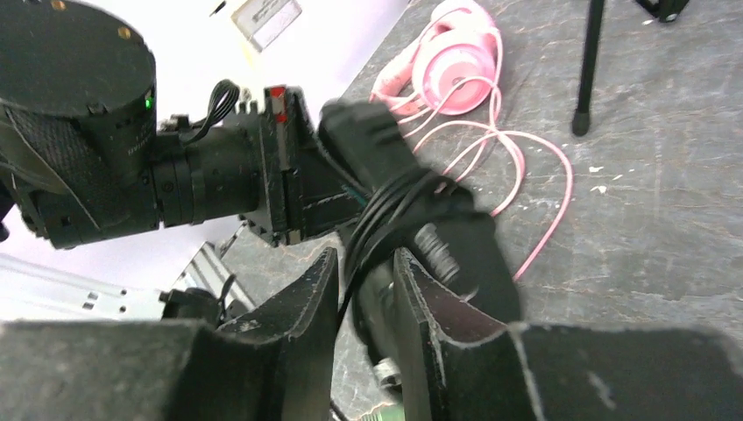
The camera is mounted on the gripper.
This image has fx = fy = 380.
Which way is the pink headphones at (449,56), left or right of the gripper jaws?
Options: left | right
Answer: right
What's the approach distance from the fingertips to the pink headphones at (449,56)?
Options: 13.9 in | 21.6 in
Answer: 13.9 in
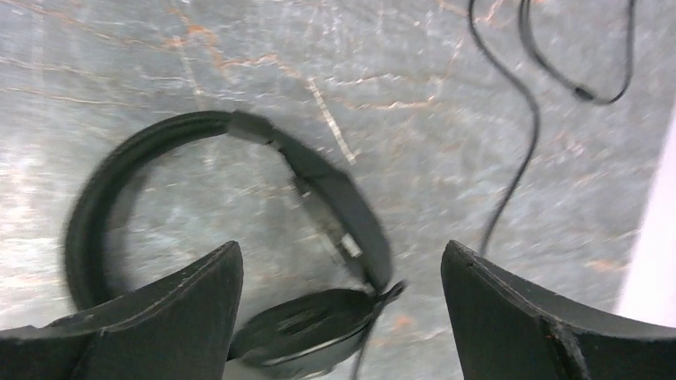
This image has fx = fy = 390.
Which way is the black headphones at (304,334), left or right of the gripper jaws?
Options: right | left
Answer: left
What's the approach distance from the fingertips to the padded headband at (188,127)?
Options: 16.5 in | 36.4 in | 7.5 in | 3.4 in
Answer: 3.4 in
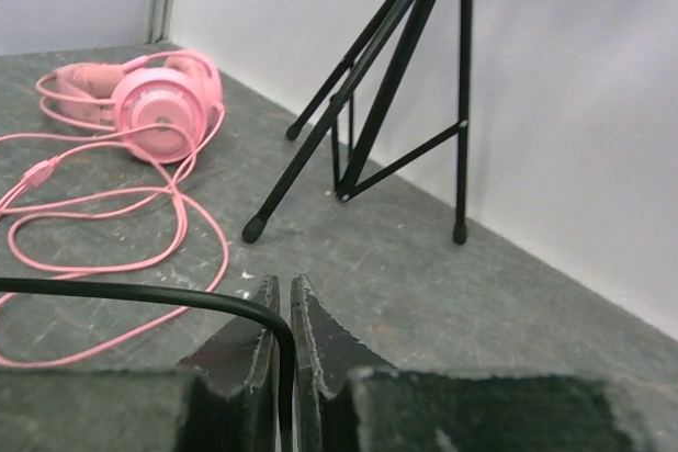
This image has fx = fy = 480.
Which way is the earcup at (158,97), left or right of the gripper jaws?
Options: left | right
Answer: left
What's the approach distance from the fingertips to the earcup at (158,97)?
Options: 24.2 in | 13.1 in | 7.1 in
Answer: 13.1 in
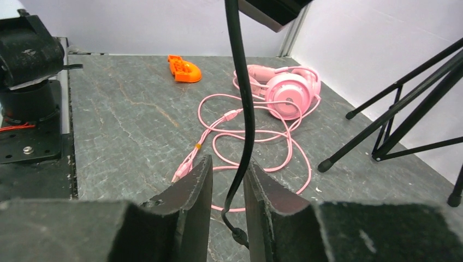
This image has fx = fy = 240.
Which way is the pink headphones at (293,87), left or right of the gripper jaws?
Options: left | right
Answer: right
What's the approach distance from the fingertips to the pink headphones at (293,87)?
Options: 11.8 in | 3.4 in | 6.3 in
Answer: 11.8 in
